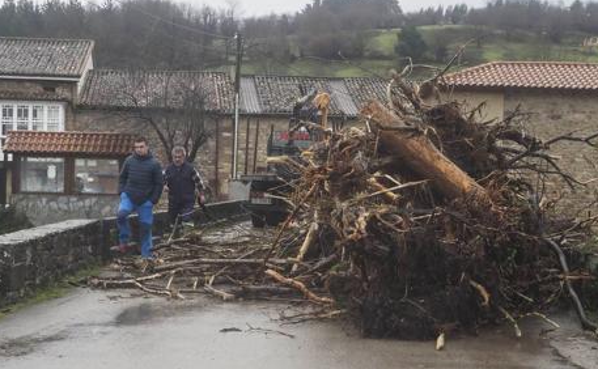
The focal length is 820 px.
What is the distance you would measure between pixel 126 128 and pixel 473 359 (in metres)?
38.1

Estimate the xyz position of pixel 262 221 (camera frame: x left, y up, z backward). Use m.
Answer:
(0.75, -0.76, -16.87)

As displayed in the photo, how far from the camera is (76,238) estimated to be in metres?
10.6

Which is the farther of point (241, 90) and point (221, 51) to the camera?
point (221, 51)

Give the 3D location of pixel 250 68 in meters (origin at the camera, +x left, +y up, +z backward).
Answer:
(3.52, 8.43, -59.78)

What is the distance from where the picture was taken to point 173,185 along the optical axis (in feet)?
43.8

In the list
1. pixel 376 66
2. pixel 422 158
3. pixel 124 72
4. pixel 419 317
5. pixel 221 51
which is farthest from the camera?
pixel 376 66

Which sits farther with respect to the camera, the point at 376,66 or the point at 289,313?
the point at 376,66

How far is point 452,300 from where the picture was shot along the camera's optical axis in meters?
7.04

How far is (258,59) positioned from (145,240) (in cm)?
4717

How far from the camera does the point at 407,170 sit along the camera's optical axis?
869 centimetres

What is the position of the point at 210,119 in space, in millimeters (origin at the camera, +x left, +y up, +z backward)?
(4628, 3369, -42763)

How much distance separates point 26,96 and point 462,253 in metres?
39.5

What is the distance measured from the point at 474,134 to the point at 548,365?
349cm

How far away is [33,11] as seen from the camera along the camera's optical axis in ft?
231

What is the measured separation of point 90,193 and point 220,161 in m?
13.2

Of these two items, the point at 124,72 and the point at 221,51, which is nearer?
the point at 124,72

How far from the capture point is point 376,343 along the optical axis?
674 cm

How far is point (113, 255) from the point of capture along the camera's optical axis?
12.0 metres

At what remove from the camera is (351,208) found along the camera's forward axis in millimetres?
7528

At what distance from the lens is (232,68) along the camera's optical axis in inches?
2141

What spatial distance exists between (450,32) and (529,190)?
67.1 metres

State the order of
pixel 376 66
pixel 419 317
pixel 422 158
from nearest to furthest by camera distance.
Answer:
1. pixel 419 317
2. pixel 422 158
3. pixel 376 66
